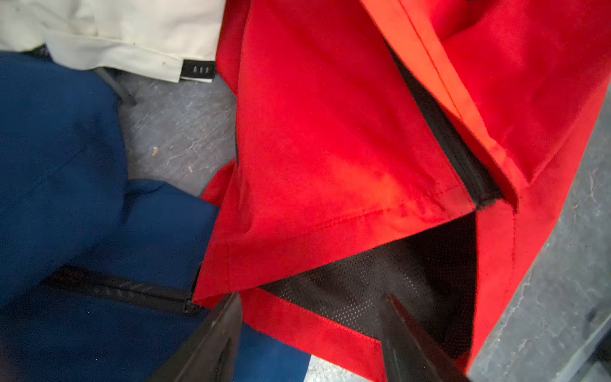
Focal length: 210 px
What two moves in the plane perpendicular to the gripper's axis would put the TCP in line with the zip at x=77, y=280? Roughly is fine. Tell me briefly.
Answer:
Shift 161 mm to the left and 34 mm down.
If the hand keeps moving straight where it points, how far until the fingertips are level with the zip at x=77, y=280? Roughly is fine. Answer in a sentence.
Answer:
The approach depth from the fingertips to the zip at x=77, y=280 is about 42 mm.
